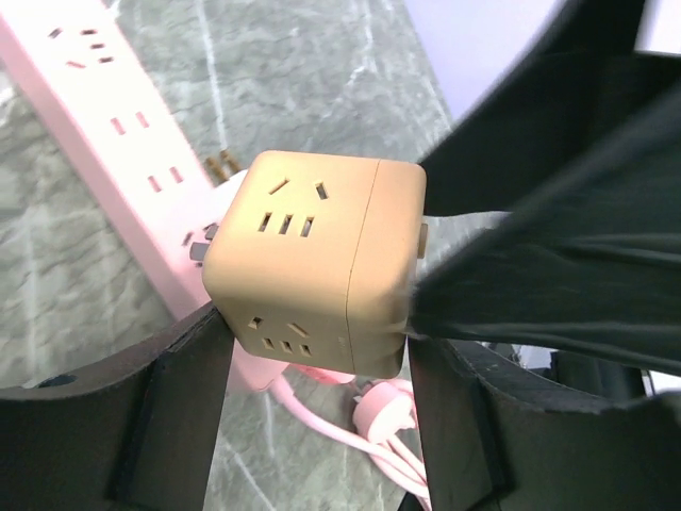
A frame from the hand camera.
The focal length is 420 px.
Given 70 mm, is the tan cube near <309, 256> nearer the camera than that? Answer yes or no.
no
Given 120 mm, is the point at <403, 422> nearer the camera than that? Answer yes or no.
no
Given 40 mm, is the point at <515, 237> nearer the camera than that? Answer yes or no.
no
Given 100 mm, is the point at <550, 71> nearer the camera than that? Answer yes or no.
no
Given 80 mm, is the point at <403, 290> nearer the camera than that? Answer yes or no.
no
